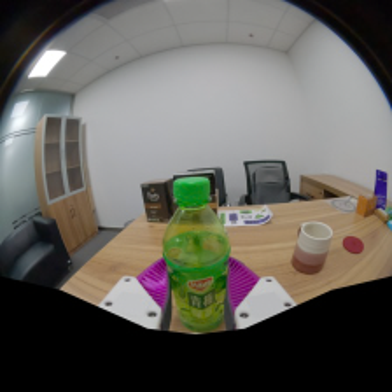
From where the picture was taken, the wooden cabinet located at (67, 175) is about 161 cm away.
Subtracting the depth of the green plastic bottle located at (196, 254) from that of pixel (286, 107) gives 127 cm.
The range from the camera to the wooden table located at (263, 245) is 34 cm.
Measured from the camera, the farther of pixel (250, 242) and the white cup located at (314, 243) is pixel (250, 242).
